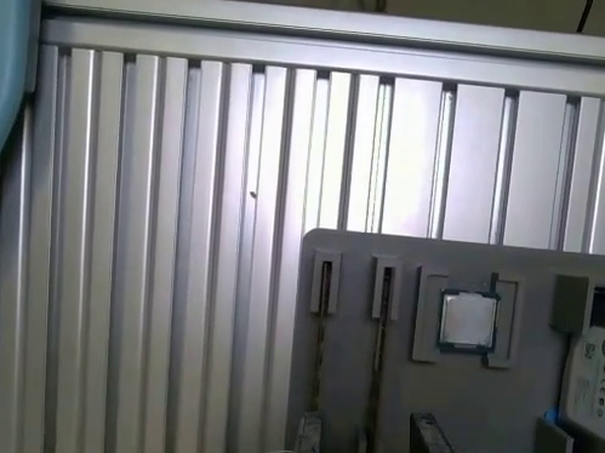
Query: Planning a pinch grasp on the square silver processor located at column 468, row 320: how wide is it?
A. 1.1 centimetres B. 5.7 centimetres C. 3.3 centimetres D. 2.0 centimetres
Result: C.
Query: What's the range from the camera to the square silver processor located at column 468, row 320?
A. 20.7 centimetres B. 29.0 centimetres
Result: B.
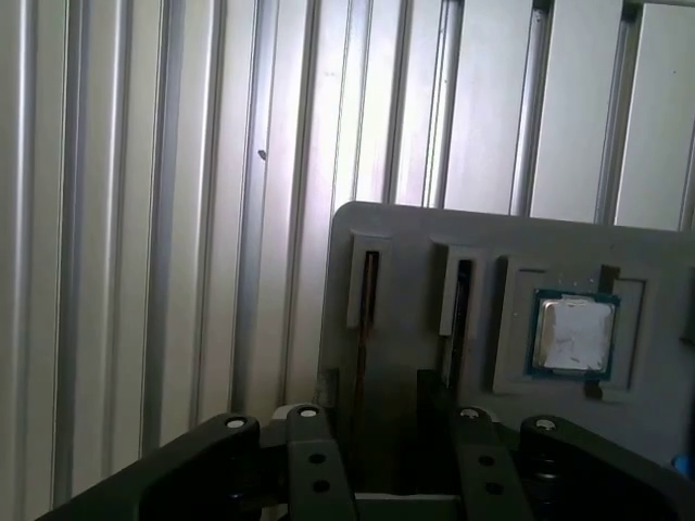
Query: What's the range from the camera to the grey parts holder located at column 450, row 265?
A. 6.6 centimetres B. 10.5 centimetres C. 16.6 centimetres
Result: C.
